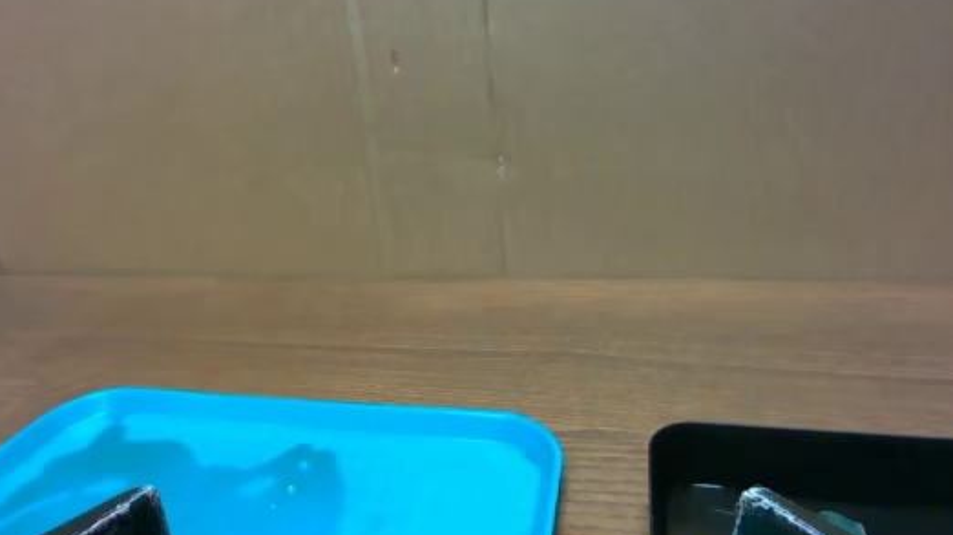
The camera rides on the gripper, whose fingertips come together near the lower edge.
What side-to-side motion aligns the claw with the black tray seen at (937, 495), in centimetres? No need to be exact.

25 to the right

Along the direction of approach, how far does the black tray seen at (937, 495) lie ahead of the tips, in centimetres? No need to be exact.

16

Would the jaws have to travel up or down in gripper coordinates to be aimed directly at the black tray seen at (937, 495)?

down

